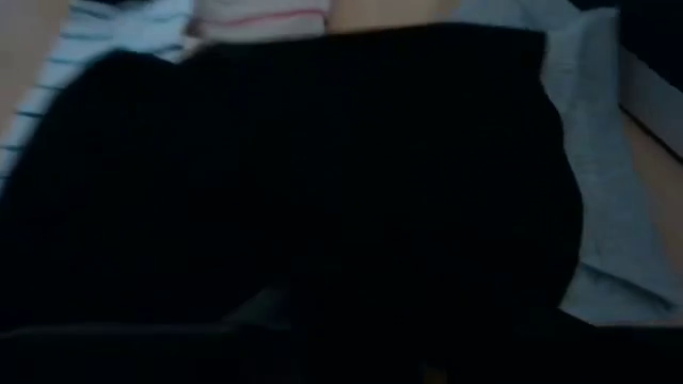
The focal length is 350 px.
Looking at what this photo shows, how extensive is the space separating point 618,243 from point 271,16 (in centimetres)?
19.6

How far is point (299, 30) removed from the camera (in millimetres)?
192

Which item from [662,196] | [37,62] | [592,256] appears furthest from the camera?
[37,62]

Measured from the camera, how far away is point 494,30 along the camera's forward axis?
124 millimetres

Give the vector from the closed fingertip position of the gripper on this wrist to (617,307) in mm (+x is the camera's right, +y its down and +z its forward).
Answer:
(79, 19, 3)

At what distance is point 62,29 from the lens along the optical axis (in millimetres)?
191

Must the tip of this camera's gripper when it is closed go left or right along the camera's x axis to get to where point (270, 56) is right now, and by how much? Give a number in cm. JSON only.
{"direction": "left", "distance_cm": 3.8}

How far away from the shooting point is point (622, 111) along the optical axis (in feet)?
0.550

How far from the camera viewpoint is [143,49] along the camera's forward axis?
0.553 ft

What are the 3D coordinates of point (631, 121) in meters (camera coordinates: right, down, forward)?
(0.138, -0.035, 0.164)

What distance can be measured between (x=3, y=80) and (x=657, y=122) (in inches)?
12.42

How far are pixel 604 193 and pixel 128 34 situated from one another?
0.227 meters

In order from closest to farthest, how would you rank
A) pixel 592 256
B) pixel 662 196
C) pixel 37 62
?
pixel 592 256
pixel 662 196
pixel 37 62

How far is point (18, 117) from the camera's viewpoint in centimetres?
16.1

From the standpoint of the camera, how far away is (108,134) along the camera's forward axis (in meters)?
0.125

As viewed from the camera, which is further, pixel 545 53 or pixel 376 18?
pixel 376 18

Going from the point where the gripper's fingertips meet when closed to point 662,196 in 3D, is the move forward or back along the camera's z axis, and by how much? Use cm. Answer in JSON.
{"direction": "forward", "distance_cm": 3.5}

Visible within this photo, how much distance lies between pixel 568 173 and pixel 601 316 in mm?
47

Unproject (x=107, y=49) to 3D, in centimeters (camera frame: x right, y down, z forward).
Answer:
(-12.2, -7.4, 17.6)

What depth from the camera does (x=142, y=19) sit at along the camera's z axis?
0.597 ft

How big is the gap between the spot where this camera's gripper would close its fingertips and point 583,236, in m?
0.067

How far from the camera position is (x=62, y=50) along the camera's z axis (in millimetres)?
181

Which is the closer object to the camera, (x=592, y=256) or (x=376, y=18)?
(x=592, y=256)

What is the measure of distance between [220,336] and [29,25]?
25.5cm

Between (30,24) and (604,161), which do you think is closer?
(604,161)

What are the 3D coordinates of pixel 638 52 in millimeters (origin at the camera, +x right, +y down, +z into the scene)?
(129, -62, 150)

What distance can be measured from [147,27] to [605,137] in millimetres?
216
